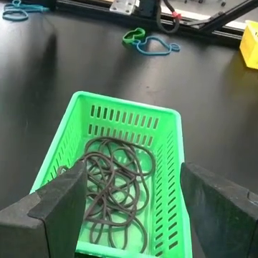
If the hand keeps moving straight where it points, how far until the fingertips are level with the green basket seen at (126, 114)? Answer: 14.5 centimeters
